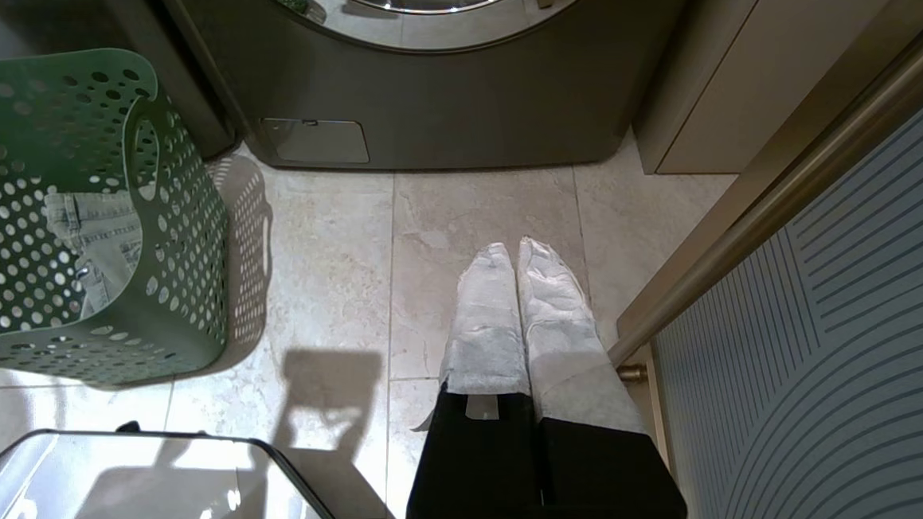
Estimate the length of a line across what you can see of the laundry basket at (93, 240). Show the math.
Physical size ≈ 44.5 cm
Edge pixels: (93, 50), (93, 383)
Apparent size = 383 - 50 = 333 px
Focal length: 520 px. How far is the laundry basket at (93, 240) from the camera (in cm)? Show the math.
Distance = focal length * physical size / apparent size = 520 * 44.5 / 333 = 69.5 cm
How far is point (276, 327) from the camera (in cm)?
82.8
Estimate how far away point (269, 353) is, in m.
0.812
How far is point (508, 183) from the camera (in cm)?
94.3
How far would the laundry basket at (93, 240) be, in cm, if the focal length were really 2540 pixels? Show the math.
Distance = focal length * physical size / apparent size = 2540 * 44.5 / 333 = 339.4 cm
